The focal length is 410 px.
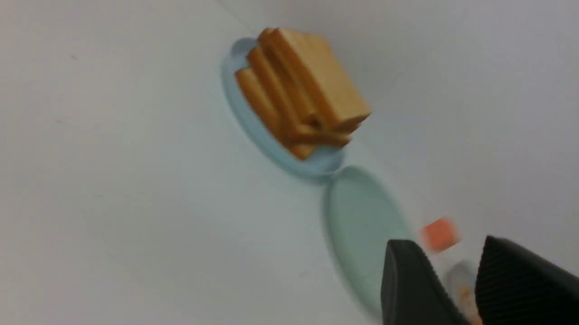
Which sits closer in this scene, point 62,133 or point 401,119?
point 62,133

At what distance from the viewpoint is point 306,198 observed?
1.472ft

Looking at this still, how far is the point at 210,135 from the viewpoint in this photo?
36.9cm

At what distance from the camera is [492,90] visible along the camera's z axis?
0.570 metres

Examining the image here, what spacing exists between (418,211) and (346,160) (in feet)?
0.581

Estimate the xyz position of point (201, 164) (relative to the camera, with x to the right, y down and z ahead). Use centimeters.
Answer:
(-7.5, -0.3, 33.8)

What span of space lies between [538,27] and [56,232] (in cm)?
57.0

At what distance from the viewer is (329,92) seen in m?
0.402

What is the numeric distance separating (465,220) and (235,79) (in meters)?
0.496

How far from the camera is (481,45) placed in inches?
21.12

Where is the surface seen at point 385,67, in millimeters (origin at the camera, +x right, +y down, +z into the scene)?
(129, -138, 565)

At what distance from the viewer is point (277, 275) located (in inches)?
13.58

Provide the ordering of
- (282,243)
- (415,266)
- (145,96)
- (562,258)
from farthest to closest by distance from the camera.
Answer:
(562,258) > (282,243) > (145,96) > (415,266)

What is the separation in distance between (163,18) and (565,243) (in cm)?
73.9

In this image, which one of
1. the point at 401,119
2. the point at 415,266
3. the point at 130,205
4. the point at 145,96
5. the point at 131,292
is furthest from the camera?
the point at 401,119

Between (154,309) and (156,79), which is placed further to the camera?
(156,79)

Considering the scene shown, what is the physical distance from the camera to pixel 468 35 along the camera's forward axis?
53.1cm

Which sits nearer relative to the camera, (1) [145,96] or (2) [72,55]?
(2) [72,55]

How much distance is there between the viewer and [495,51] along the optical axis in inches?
21.24

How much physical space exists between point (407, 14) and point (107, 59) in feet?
1.222

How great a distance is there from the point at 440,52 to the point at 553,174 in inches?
11.19

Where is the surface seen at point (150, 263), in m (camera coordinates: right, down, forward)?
(-0.086, 0.059, 0.249)

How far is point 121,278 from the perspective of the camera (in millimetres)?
229
